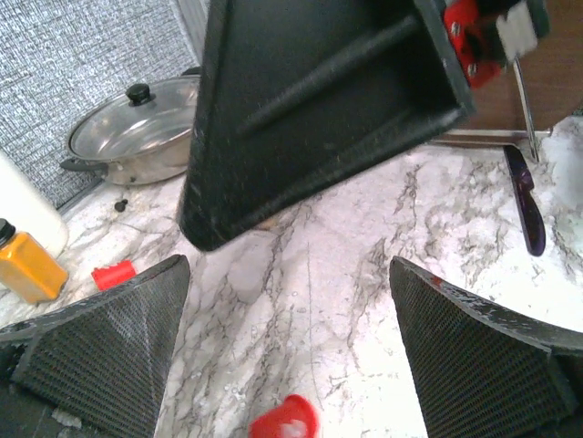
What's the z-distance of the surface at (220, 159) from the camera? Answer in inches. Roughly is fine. 4 in.
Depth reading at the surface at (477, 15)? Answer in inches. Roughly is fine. 3 in.
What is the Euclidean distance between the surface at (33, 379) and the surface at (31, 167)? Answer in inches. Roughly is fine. 26 in.
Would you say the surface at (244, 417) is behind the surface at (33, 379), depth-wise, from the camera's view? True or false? True.
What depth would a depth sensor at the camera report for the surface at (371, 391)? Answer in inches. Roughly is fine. 11 in.
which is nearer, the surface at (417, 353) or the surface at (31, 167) The surface at (417, 353).
